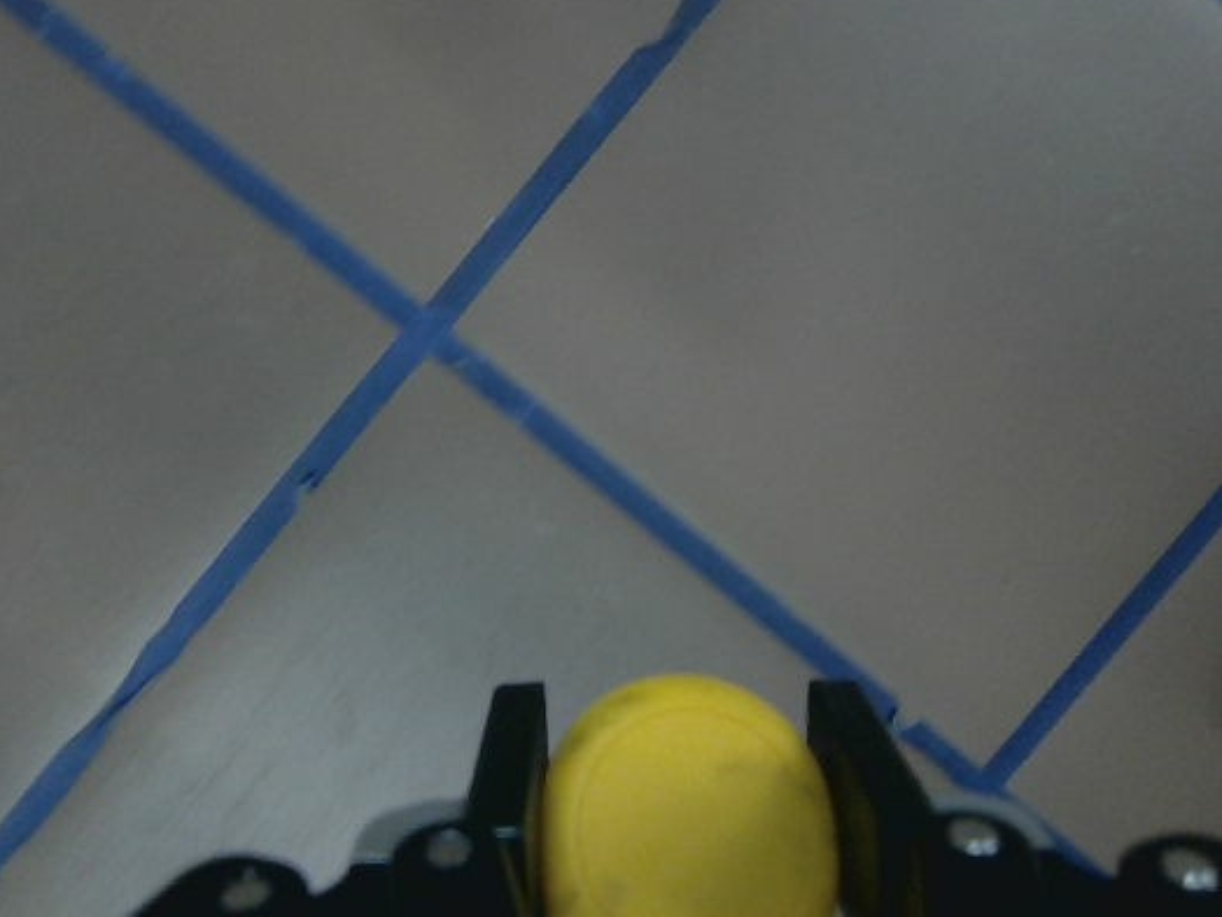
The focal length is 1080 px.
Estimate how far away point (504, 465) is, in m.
0.333
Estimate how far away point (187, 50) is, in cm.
30.8
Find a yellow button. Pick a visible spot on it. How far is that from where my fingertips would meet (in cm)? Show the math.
Where the fingertips would meet: pixel (674, 747), depth ~ 16.0 cm
Yellow button: pixel (686, 799), depth ~ 13.8 cm
Ahead = object depth - fingertip depth = 13.8 - 16.0 = -2.2 cm
Right of the fingertips ~ 0.0 cm
Down from the fingertips ~ -0.1 cm
Straight-line distance = sqrt(ahead**2 + right**2 + down**2) = sqrt((-2.2)**2 + 0.0**2 + (-0.1)**2) = 2.2 cm
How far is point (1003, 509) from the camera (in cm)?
35.3
